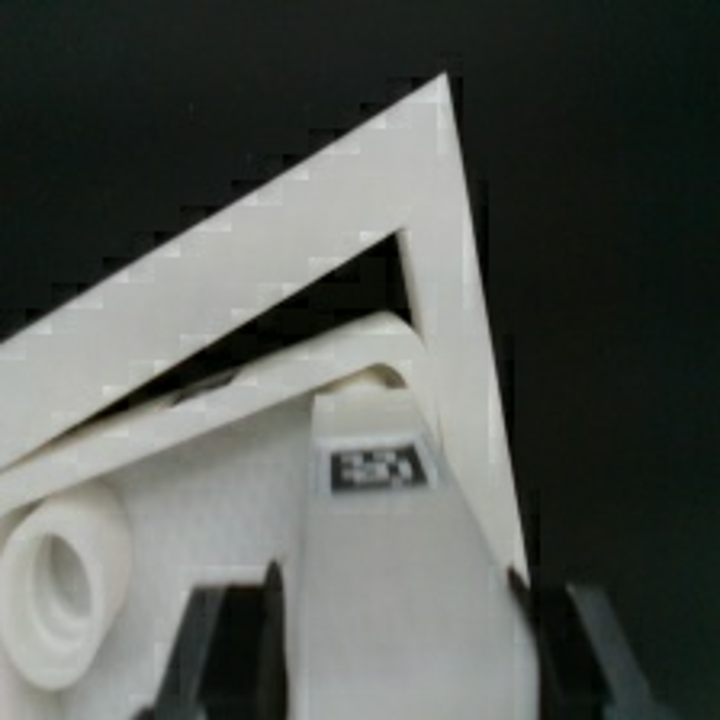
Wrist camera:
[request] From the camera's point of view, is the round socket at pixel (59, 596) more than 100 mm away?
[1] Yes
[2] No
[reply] [1] Yes
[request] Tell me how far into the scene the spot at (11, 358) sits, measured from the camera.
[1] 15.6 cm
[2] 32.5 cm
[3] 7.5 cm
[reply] [1] 15.6 cm
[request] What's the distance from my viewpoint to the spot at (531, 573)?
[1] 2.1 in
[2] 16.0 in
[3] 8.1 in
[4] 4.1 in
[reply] [3] 8.1 in
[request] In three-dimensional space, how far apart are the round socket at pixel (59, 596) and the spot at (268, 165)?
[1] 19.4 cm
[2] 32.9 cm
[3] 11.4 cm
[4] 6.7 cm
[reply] [3] 11.4 cm
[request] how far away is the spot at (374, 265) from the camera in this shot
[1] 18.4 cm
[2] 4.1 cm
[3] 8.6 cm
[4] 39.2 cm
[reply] [1] 18.4 cm
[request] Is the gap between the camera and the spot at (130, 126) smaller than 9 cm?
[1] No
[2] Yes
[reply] [1] No
